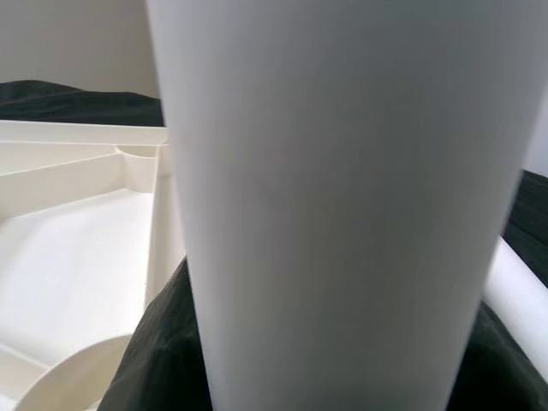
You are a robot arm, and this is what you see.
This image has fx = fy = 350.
1. Give the range difference of the point at (x=543, y=250) relative to the point at (x=197, y=118). Give it in metres. Digits only.
0.182
2. Judging by depth only, is the point at (x=352, y=253) nearer to the viewer than the point at (x=85, y=170)? Reply YES or NO.
YES.
3. I'd like the distance from the camera to the point at (x=393, y=154). Give it in metres. Digits only.
0.046
4. Distance between the point at (x=393, y=154) and the point at (x=254, y=86) please
Give it in metres. Digits only.
0.020
5. Distance between the point at (x=197, y=118) and the point at (x=145, y=332) please
Give it in metres. Digits only.
0.038
6. What's the camera depth reading for the point at (x=145, y=332), in metres? Digits only.
0.060
7. How far is the point at (x=254, y=86) from where the picture was taken, in metres? Digits only.
0.044
